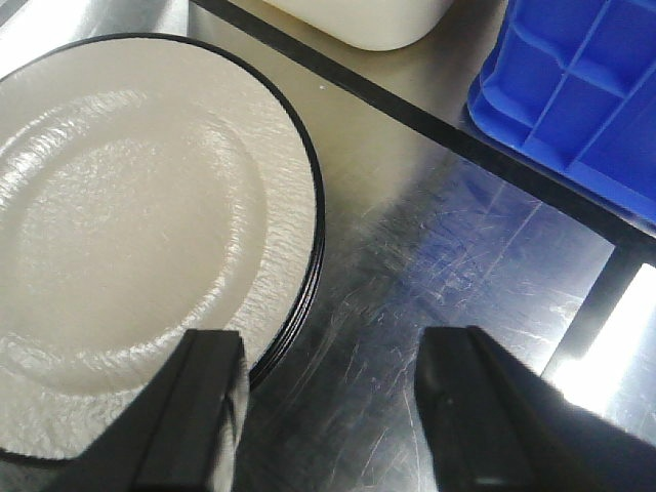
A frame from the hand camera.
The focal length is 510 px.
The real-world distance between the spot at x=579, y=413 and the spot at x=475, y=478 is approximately 0.02 m.
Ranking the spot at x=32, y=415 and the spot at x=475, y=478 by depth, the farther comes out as the spot at x=32, y=415.
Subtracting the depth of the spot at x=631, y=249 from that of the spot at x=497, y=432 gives -0.24 m.
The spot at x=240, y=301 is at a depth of 0.26 m.
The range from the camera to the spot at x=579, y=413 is 0.08 m.
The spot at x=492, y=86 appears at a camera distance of 0.32 m.
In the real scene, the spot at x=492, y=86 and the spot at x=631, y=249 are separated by 0.13 m, point to point.
